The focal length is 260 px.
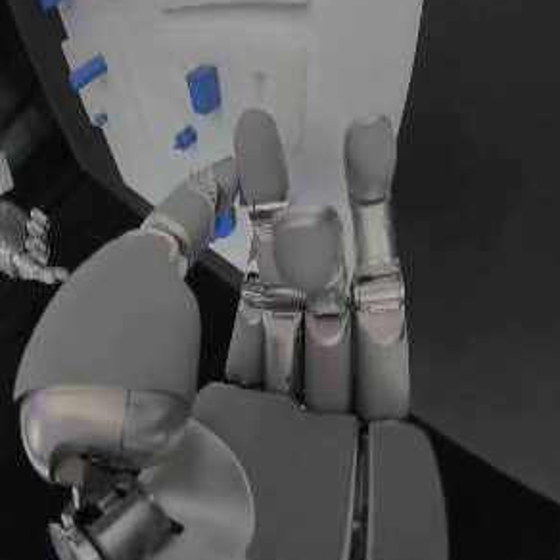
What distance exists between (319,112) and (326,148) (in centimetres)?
1.9

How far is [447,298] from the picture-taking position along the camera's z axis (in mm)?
166

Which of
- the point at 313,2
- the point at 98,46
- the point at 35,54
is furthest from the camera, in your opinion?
the point at 35,54

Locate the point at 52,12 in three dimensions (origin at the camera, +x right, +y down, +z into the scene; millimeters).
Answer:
(-291, -285, 175)

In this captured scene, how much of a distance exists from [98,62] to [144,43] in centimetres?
6.3

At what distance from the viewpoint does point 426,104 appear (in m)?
0.104

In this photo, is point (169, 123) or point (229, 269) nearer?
point (169, 123)

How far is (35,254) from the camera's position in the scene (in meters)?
0.271

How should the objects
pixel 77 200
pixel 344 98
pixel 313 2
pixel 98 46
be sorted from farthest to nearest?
pixel 77 200 > pixel 98 46 > pixel 344 98 > pixel 313 2

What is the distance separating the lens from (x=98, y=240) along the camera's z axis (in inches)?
36.64

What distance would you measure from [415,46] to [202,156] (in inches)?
6.98

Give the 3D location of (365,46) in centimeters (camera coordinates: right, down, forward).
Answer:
(4.4, -8.2, 9.8)

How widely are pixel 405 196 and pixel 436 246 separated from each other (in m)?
0.033

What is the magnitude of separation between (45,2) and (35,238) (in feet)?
0.917

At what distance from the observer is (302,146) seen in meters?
0.153

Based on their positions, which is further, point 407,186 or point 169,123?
point 169,123

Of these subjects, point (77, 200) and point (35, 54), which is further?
point (77, 200)

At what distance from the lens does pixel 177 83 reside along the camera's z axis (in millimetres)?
156

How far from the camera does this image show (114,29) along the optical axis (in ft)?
0.491

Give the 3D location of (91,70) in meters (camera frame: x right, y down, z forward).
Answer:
(-0.168, -0.154, 0.160)

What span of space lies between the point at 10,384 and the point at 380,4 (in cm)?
121.7

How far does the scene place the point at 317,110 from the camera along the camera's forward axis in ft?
0.433

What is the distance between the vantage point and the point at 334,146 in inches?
5.58
